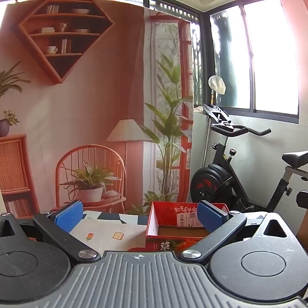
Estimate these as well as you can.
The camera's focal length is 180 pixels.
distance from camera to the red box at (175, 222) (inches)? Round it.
28 in
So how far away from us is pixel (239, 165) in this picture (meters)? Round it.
1.48 m
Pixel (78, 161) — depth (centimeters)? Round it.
87 cm
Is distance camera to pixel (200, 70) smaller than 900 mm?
No
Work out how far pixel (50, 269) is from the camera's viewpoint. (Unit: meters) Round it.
0.04 m
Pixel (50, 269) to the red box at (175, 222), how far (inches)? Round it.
28 in
